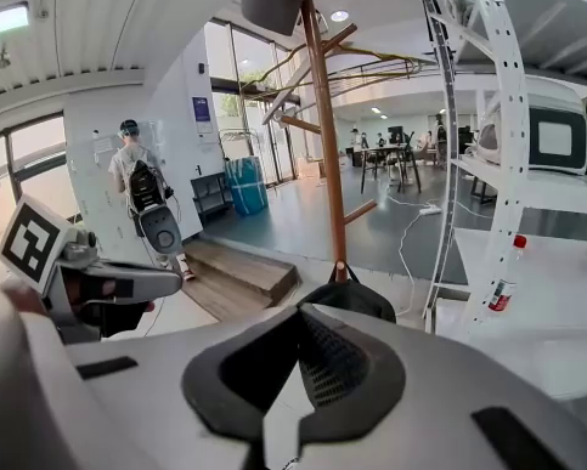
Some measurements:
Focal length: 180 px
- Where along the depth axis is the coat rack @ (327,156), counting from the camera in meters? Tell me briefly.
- Roughly 0.37 m from the viewpoint.
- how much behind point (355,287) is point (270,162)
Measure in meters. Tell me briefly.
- 3.94 m farther.
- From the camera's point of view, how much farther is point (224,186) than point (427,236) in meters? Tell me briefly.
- Depth difference is 1.85 m.
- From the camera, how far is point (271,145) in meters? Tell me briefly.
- The camera is 4.34 m from point (271,145).
